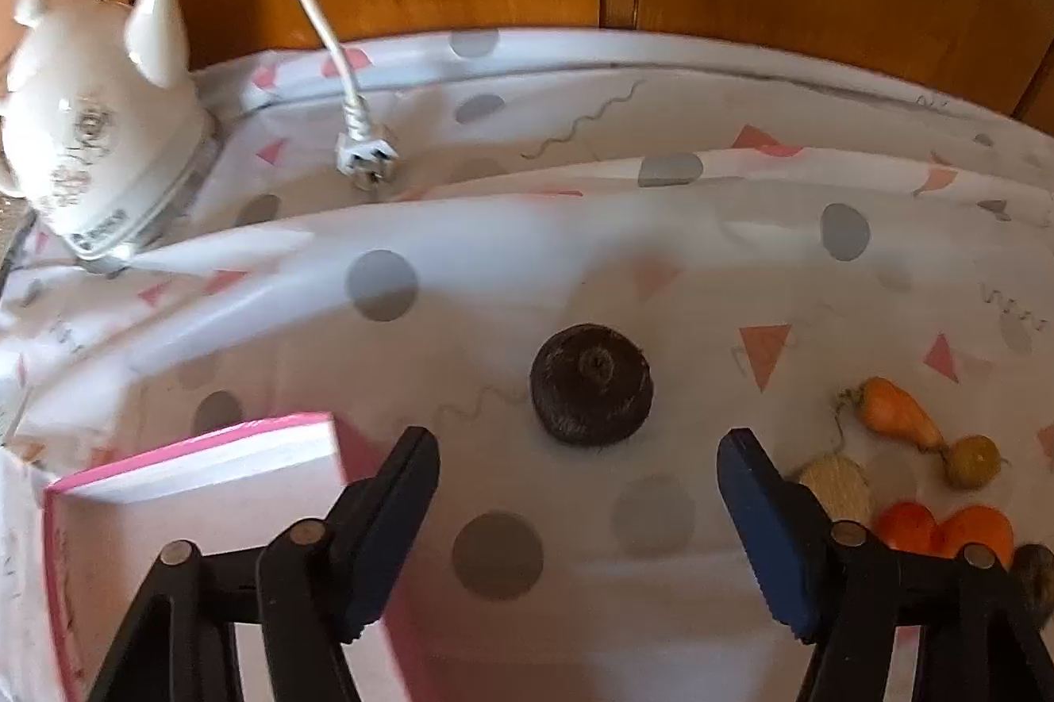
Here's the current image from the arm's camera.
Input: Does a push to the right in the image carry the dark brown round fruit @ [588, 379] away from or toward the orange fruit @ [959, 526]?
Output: toward
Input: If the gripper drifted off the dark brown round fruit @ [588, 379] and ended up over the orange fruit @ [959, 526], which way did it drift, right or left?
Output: right
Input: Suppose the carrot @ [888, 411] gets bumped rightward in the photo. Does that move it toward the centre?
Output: no
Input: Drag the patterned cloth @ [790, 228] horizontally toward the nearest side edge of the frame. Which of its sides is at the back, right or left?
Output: left
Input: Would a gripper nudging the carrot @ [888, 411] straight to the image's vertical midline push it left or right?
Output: left
